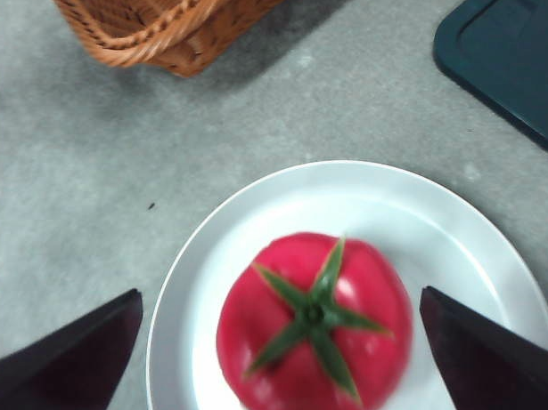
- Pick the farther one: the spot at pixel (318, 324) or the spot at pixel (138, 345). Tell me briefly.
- the spot at pixel (138, 345)
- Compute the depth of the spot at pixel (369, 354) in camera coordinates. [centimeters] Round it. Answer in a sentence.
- I'd estimate 14 centimetres.
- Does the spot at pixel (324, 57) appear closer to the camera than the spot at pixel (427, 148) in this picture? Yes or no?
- no
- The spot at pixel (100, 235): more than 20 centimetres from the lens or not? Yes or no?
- yes
